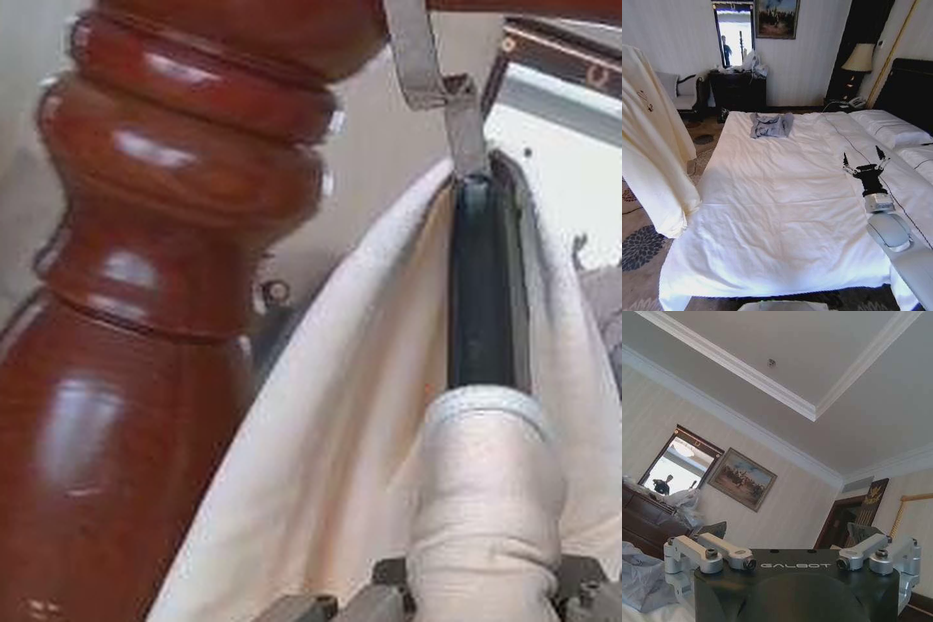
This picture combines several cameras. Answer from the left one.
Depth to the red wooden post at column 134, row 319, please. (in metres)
Looks like 0.239 metres.

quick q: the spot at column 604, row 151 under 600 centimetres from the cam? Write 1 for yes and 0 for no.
1

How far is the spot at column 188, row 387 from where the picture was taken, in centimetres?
Roughly 24.7 centimetres from the viewpoint.

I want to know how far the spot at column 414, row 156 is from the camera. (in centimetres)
336.3 centimetres, roughly.

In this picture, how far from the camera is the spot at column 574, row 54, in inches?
The spot at column 574, row 54 sits about 126.2 inches away.

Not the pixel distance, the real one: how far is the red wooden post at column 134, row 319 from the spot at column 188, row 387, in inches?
Around 0.9 inches.

